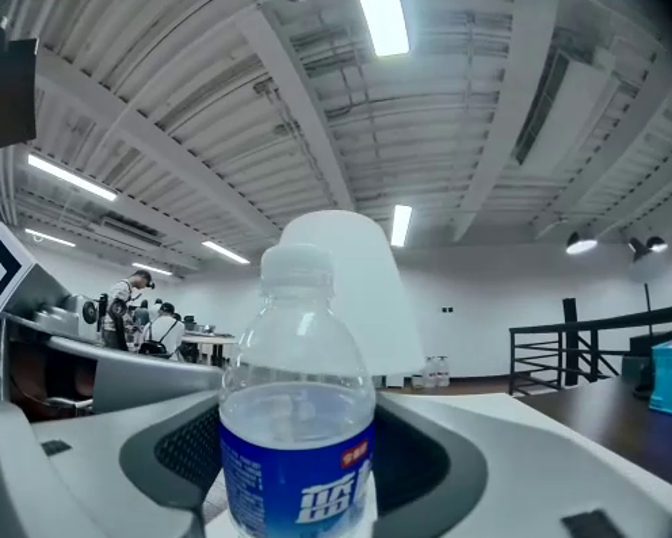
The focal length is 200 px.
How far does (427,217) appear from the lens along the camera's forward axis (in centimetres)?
354.7

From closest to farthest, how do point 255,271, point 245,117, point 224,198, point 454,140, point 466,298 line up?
point 245,117 → point 454,140 → point 224,198 → point 466,298 → point 255,271

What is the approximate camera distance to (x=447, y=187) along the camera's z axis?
2755 millimetres

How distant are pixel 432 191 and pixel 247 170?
100.94 inches

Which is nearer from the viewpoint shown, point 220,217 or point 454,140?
point 454,140

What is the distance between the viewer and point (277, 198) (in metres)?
2.907

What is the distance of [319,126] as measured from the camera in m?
1.529

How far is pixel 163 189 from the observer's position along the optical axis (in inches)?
88.84

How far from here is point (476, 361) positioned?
10.124 ft

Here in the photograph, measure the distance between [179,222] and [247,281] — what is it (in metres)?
2.004

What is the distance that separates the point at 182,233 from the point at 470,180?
4.815 m

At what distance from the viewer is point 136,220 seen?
2328mm

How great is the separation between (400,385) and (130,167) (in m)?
5.030

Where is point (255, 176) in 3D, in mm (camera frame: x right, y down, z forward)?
(-1007, -1223, 2416)

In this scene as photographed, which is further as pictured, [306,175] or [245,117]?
[306,175]

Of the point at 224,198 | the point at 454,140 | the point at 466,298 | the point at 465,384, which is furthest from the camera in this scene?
the point at 466,298

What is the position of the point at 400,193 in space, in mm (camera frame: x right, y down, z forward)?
(950, -1102, 2925)

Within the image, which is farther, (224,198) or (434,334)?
(434,334)

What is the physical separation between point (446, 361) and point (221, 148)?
14.378 feet

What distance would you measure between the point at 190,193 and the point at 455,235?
14.671 feet

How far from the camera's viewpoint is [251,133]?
179.8cm

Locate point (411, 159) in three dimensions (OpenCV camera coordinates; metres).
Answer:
(0.916, -1.297, 2.293)

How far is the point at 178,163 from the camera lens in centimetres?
167.0
